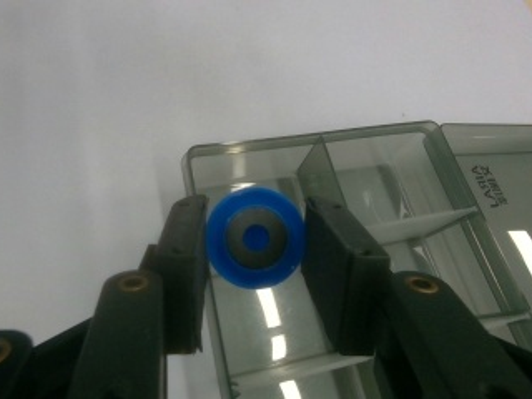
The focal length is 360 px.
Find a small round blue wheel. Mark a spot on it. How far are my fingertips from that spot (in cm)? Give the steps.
Where the fingertips would meet: at (250, 220), depth ≈ 11.2 cm
Small round blue wheel: at (255, 221), depth ≈ 9.3 cm
Ahead = object depth - fingertip depth = 9.3 - 11.2 = -1.9 cm
Right of the fingertips ≈ 0.0 cm
Down from the fingertips ≈ -0.1 cm
Straight-line distance = √(ahead² + right² + down²) = √((-1.9)² + 0.0² + (-0.1)²) = 1.9 cm
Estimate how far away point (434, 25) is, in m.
0.283
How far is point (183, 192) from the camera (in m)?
0.197
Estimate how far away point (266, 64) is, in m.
0.243
